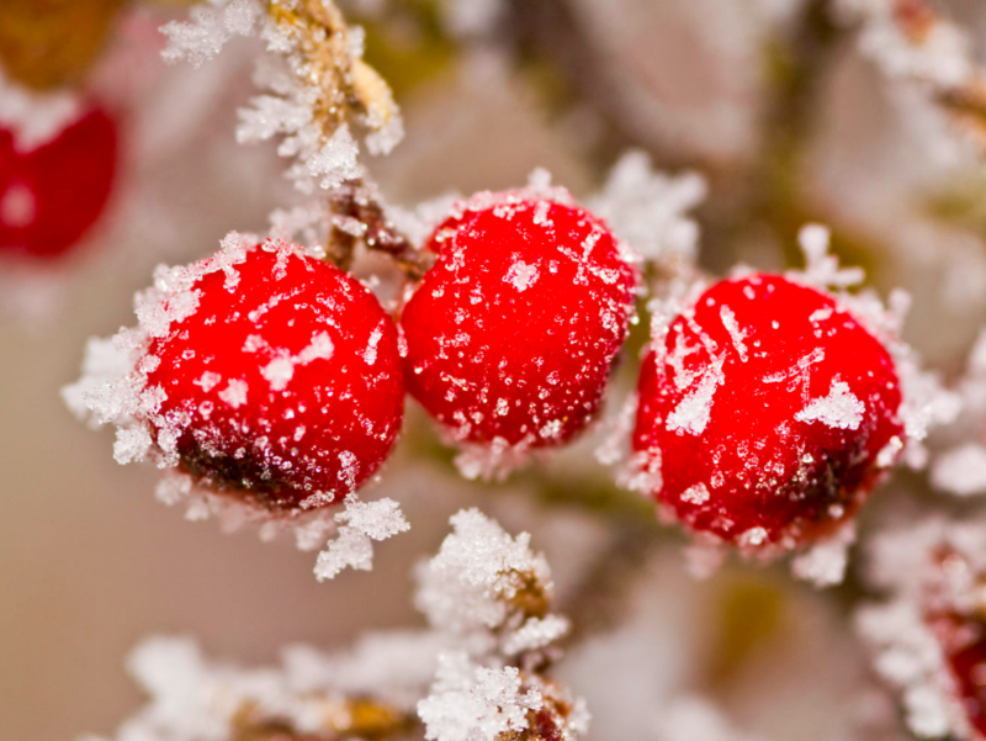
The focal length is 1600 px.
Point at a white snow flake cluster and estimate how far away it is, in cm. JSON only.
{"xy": [651, 208], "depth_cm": 5.6}
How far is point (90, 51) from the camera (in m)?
0.07
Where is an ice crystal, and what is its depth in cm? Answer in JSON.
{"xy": [360, 535], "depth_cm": 4.5}
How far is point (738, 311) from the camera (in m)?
0.05
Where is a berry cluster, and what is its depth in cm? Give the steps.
Pixel: (518, 372)
Endpoints: (142, 348), (900, 403)
Size in pixels = sqrt((900 - 142)**2 + (403 - 348)**2) = 760 px
True size ~ 2.2 cm
Distance from the camera = focal length * true size / size in pixels = 1600 * 2.2 / 760 = 4.6 cm
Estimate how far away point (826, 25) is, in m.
0.07
